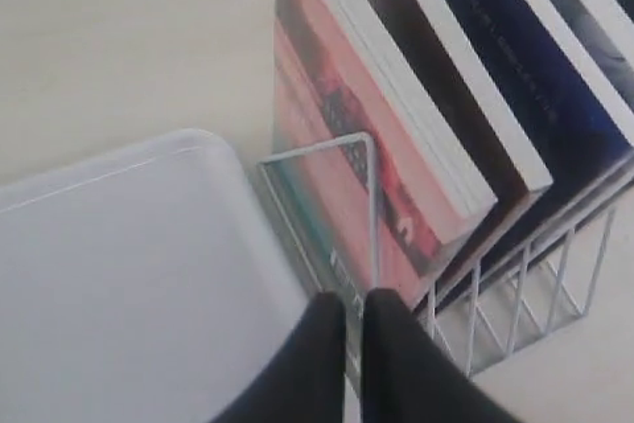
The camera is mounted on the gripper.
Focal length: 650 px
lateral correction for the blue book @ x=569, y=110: Right
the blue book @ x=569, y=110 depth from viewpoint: 10.8 in
